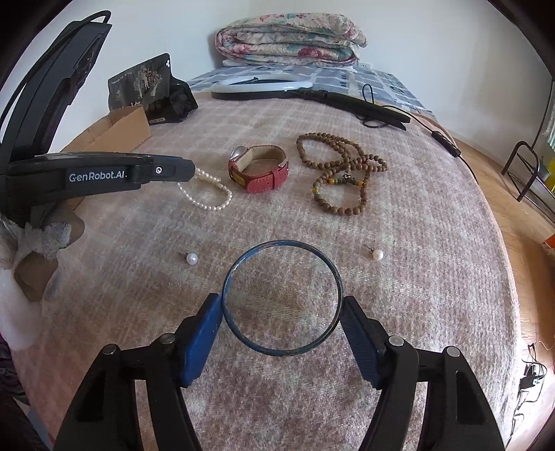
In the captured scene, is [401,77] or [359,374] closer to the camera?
[359,374]

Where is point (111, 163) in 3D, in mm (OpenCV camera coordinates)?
(-82, -38, 75)

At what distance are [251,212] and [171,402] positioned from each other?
0.16 m

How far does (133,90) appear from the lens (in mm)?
284

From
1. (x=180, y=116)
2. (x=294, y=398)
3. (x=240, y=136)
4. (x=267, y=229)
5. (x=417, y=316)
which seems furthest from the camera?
(x=180, y=116)

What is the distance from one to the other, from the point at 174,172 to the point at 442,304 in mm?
230

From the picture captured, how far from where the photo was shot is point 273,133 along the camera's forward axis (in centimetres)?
26.7

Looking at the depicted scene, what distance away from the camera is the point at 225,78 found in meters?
0.61

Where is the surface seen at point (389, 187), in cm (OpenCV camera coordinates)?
(11.5, -5.6, 19.7)

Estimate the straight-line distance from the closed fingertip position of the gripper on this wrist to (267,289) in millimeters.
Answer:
15

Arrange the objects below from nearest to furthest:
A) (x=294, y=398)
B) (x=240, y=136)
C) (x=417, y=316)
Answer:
(x=294, y=398) → (x=417, y=316) → (x=240, y=136)

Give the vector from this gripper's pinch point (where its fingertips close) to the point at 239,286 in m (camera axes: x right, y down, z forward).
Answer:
(-0.028, -0.006, 0.013)

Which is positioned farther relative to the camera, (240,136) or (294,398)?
(240,136)

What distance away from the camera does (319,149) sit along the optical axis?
23.9 centimetres

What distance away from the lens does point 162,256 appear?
0.511ft

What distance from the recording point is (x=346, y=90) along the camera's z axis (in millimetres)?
485

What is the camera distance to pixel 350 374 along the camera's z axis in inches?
4.14

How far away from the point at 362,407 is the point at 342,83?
2.626 feet

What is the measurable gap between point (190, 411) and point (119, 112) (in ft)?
1.61

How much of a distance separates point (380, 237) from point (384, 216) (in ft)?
0.08

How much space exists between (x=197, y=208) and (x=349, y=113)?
31.3 cm

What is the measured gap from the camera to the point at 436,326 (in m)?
0.12

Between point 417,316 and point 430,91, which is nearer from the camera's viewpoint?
point 417,316

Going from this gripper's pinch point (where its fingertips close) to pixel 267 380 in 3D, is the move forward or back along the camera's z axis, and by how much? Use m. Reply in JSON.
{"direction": "back", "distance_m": 0.023}

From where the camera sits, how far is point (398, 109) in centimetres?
33.4

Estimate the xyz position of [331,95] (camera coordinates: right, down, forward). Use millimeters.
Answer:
(100, -277, 331)

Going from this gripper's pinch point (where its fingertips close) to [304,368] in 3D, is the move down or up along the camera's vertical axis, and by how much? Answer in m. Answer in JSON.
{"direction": "down", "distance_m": 0.039}
